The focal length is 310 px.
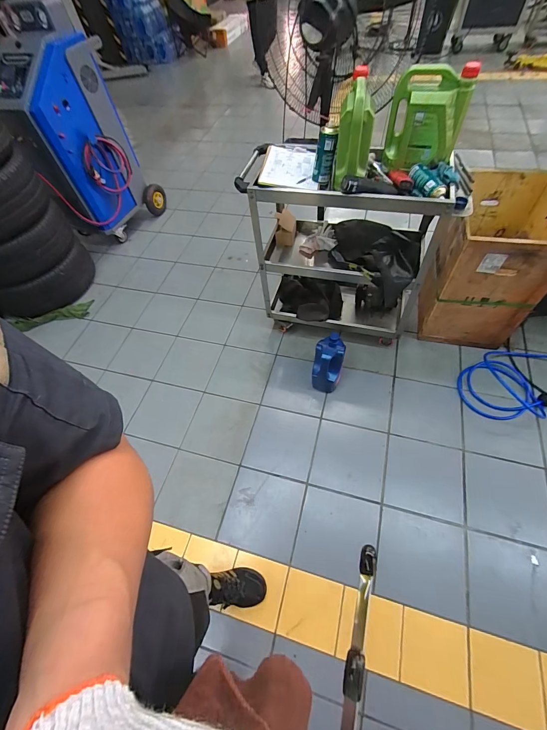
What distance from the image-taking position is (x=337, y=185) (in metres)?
1.158

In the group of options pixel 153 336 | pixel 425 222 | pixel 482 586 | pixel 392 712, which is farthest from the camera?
pixel 153 336

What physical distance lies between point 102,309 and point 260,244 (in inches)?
52.56

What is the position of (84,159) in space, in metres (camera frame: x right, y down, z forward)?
(-1.234, -1.338, 2.033)

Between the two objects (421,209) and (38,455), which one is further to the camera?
(421,209)

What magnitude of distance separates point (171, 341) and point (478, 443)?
1.694m

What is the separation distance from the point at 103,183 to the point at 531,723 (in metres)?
3.320

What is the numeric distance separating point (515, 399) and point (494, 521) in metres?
0.588

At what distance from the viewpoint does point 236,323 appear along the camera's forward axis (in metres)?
1.871

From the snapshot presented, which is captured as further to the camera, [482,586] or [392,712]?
[482,586]

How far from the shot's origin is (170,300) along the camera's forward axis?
2.072 meters

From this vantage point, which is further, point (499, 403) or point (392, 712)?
point (499, 403)

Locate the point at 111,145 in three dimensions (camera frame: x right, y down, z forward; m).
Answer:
(-1.121, -1.517, 2.153)

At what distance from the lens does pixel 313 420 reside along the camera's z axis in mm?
1533

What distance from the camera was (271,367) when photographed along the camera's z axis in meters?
1.693

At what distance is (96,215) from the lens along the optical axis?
2.281 meters

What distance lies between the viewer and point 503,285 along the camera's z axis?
4.370 ft

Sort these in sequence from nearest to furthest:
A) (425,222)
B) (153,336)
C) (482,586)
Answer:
(482,586) → (425,222) → (153,336)

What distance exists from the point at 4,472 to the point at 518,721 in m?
1.664

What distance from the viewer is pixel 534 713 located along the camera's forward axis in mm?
1031

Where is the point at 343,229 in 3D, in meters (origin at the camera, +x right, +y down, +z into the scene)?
(0.337, -0.654, 1.513)

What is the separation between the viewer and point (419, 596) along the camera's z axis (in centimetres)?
114.6

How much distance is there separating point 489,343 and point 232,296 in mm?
1479
